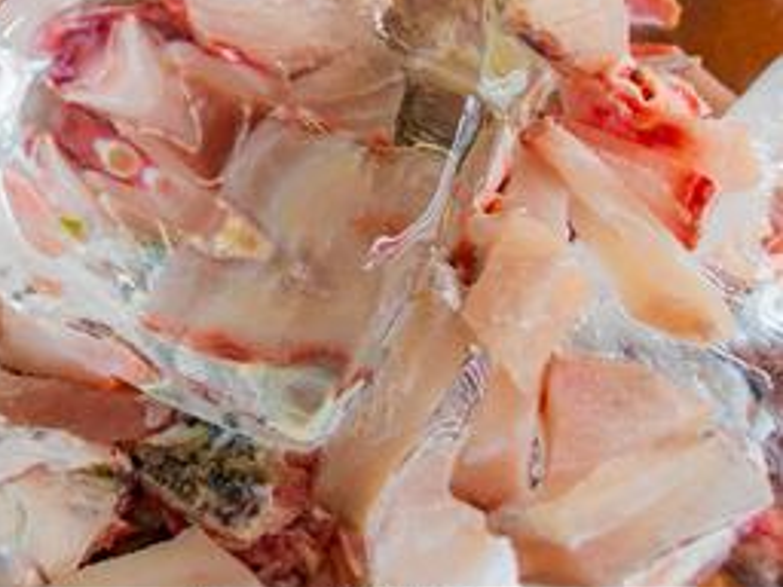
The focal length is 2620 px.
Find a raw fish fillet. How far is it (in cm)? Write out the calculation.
Location: (515, 350)
Endpoints: (487, 505), (536, 221)
Apparent size = sqrt((536 - 487)^2 + (505 - 221)^2) = 288 px
Physical size ≈ 11.3 cm
Distance = focal length * physical size / apparent size = 2620 * 11.3 / 288 = 102.8 cm
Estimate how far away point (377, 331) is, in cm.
102.0
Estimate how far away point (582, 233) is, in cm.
106.4
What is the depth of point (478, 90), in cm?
107.1
